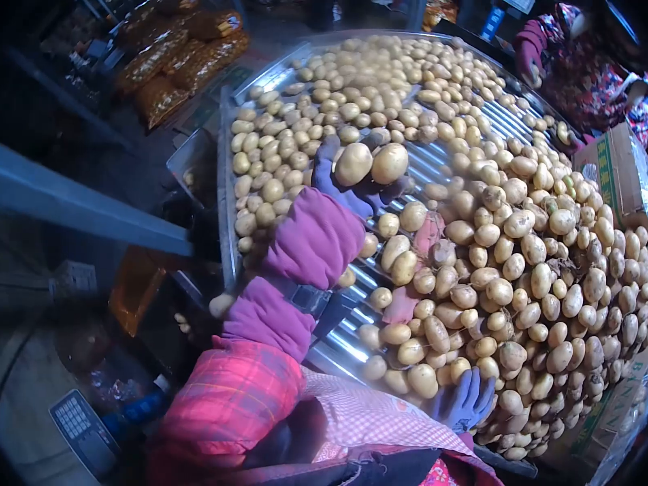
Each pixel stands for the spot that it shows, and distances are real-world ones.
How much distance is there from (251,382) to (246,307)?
10.9 centimetres

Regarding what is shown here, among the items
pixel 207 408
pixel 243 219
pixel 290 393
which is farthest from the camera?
pixel 243 219

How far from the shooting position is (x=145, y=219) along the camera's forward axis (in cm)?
57.5

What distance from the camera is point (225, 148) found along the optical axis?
52.0 cm

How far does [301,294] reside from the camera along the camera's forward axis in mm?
293

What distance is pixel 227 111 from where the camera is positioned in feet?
1.863

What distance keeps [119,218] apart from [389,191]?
654 mm

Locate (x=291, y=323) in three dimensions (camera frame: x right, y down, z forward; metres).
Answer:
(-0.038, 0.092, 0.275)

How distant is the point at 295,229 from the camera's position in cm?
29.1

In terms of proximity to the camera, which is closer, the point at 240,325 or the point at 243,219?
the point at 240,325

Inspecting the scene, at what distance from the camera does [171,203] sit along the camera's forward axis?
1292 millimetres

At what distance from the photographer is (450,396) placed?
12.68 inches

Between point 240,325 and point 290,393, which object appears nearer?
point 290,393

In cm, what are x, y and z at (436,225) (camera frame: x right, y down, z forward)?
(22.1, -3.4, 45.3)

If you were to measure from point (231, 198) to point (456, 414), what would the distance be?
0.596 m

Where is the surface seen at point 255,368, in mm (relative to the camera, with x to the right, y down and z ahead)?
(-65, 117, 205)

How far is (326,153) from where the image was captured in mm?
295

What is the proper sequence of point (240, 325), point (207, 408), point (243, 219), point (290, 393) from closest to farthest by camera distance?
point (207, 408)
point (290, 393)
point (240, 325)
point (243, 219)

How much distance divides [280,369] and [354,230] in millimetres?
182

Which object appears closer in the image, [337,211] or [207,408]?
[207,408]

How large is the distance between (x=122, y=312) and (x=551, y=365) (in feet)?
4.272

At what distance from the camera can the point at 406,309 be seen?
412mm

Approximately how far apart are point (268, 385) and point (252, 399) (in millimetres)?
31
